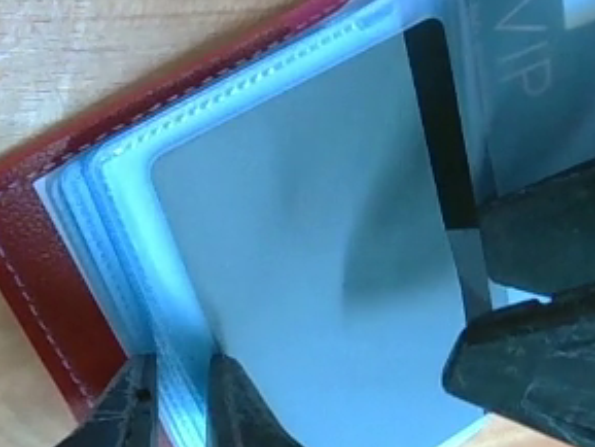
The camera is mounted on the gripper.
1. 0.09 meters: is the spot at (268, 186) farther than that from the camera? Return a boolean.
true
2. How far is the spot at (161, 110) from where the picture was taken (m)? Number only.
0.134
3. Looking at this photo, is the spot at (213, 262) or the spot at (591, 38) farther from where the picture was taken?
spot at (591, 38)
